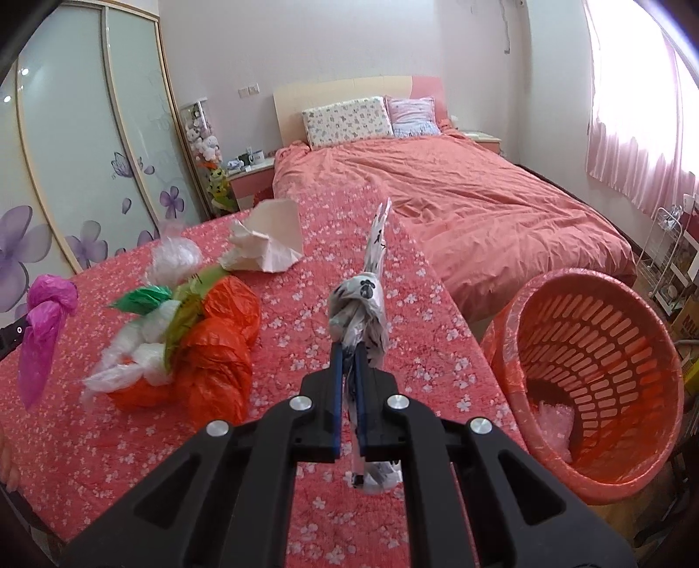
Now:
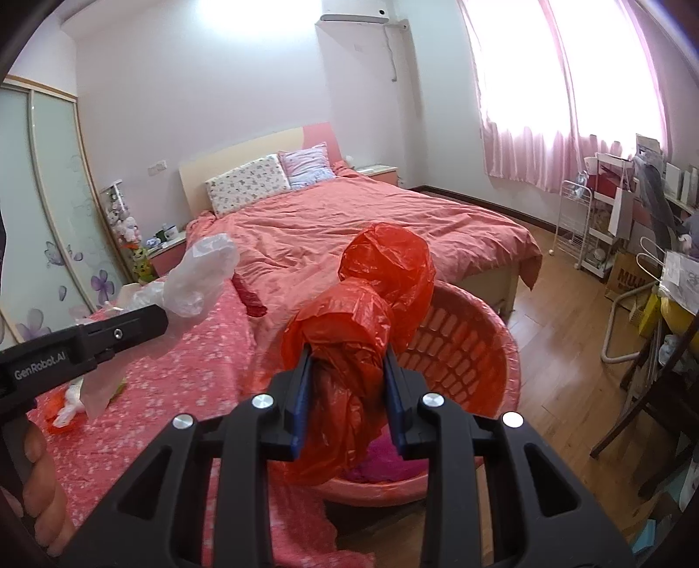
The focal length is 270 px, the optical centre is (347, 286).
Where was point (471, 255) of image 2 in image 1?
[590, 257]
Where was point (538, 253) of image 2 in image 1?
[634, 272]
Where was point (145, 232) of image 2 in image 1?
[226, 153]
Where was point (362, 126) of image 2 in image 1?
[470, 90]
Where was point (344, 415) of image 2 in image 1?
moved
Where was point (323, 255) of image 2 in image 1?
[449, 213]
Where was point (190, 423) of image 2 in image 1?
on the gripper
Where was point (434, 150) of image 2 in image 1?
[537, 132]
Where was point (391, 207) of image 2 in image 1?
[507, 180]
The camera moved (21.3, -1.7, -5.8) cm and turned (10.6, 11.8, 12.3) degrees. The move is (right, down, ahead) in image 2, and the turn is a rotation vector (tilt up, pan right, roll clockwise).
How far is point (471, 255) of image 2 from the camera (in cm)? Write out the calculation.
Same point in image 1: (590, 257)
Lens distortion: too large to triangulate
Depth by eye ≈ 84.5 cm
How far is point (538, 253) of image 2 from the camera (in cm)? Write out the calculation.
Same point in image 1: (634, 272)
Lens distortion: too large to triangulate
Depth by eye ≈ 94.5 cm
